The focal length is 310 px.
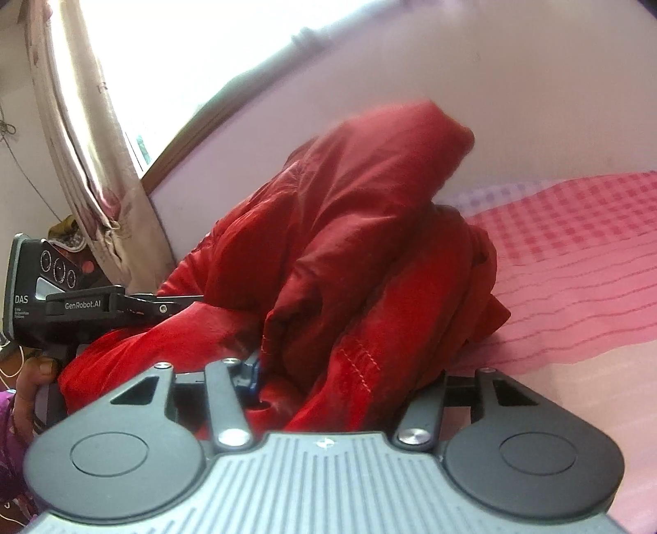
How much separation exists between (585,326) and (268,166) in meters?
0.598

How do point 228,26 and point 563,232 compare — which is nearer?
point 563,232

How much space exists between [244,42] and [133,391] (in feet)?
2.396

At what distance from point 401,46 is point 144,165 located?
884mm

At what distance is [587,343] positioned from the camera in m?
0.126

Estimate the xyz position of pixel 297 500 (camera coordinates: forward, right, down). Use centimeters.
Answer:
(4.1, -0.5, 3.6)

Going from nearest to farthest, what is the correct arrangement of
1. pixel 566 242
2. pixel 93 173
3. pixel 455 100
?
1. pixel 566 242
2. pixel 455 100
3. pixel 93 173

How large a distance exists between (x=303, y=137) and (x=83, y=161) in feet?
2.521

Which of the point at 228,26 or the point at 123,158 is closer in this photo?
the point at 228,26

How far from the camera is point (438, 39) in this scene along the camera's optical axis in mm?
341

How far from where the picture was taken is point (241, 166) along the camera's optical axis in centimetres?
62.6

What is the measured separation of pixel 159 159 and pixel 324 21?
60.5 centimetres

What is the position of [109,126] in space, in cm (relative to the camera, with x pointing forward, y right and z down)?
(72.8, -73.8, -51.7)

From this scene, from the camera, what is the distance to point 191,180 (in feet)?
2.376

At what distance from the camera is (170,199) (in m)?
0.810

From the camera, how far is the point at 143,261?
0.880 meters

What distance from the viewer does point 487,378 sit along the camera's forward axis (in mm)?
80

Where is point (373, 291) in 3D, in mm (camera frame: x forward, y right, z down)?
(95, 13, 3)

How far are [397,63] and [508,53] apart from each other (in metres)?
0.182

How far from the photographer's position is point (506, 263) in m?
0.247

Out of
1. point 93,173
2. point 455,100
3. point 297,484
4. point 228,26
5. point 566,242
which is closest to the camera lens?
point 297,484

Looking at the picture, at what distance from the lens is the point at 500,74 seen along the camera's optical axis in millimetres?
325

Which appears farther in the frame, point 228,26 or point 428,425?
point 228,26
